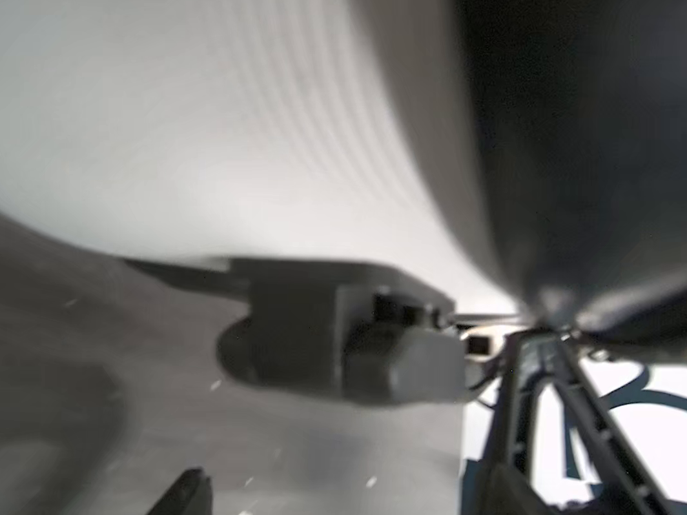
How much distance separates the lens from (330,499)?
219 mm

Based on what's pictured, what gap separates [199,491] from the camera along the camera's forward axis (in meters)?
0.092

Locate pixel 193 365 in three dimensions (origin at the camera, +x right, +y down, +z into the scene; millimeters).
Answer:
(-43, 29, 126)

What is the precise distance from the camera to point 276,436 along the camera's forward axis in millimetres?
170

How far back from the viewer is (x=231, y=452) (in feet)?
0.472

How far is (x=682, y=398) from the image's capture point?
0.590 m

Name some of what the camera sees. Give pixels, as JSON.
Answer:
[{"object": "white shell", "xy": [112, 71]}]

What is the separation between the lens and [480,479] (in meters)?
0.144

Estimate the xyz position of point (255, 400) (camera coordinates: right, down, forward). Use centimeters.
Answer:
(-3.1, 4.7, 15.6)

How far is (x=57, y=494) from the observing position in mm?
91

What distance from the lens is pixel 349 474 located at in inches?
9.46
